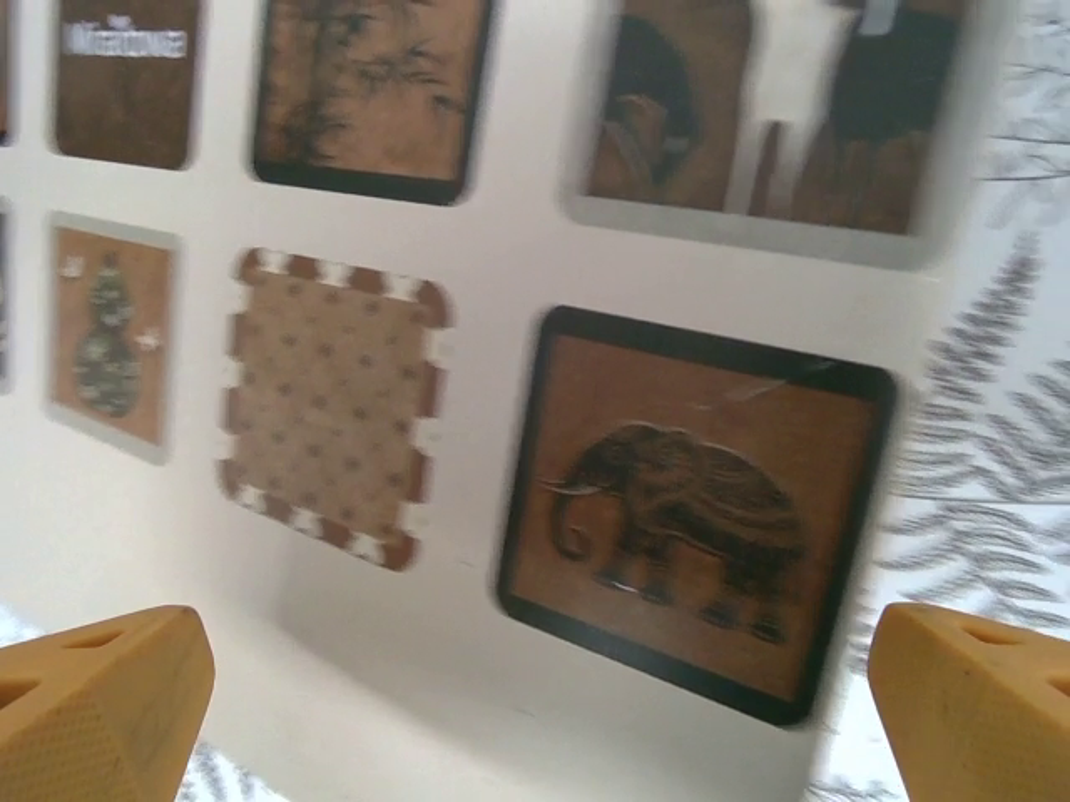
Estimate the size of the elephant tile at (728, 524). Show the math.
True span ≈ 3.7 cm
Endpoints: (515, 478), (853, 551)
Apparent span = sqrt((853 - 515)^2 + (551 - 478)^2) = 346 px
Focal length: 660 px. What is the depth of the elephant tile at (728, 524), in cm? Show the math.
Depth = focal length * true span / apparent span = 660 * 3.7 / 346 = 7.1 cm
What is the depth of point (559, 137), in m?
0.073
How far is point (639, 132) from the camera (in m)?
0.069
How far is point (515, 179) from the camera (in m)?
0.076
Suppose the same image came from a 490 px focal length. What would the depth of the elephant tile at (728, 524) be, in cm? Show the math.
Depth = focal length * true span / apparent span = 490 * 3.7 / 346 = 5.2 cm
